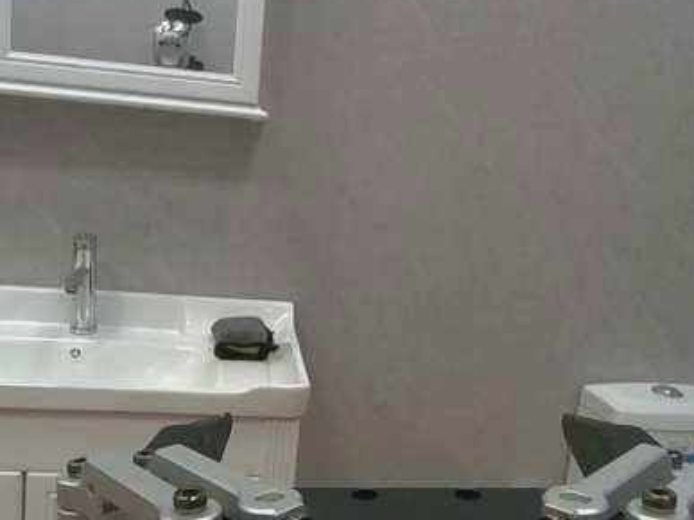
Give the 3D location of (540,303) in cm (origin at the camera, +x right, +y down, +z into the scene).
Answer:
(43.0, 9.8, 153.6)

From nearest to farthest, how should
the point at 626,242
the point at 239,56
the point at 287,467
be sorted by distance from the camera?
the point at 287,467 < the point at 239,56 < the point at 626,242

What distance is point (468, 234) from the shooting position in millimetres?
1487

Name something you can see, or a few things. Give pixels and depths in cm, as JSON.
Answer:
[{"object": "towel", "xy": [244, 338], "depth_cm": 124.0}]

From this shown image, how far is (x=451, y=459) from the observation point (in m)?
1.561

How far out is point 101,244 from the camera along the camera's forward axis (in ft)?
4.506

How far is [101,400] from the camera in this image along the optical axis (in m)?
0.948

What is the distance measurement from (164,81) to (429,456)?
3.156ft

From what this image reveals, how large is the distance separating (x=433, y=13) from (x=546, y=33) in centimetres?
24.7

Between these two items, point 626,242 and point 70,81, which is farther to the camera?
point 626,242

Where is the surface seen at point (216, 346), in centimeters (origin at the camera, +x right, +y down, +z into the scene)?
(-22.9, 15.2, 122.3)

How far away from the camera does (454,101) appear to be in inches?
56.64

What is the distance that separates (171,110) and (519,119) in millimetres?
711

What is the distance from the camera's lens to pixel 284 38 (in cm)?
136.8

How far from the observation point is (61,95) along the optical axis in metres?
1.212

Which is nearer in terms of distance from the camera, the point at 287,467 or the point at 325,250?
the point at 287,467

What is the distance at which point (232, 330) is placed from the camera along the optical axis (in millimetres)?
1269

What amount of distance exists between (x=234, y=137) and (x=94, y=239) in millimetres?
330
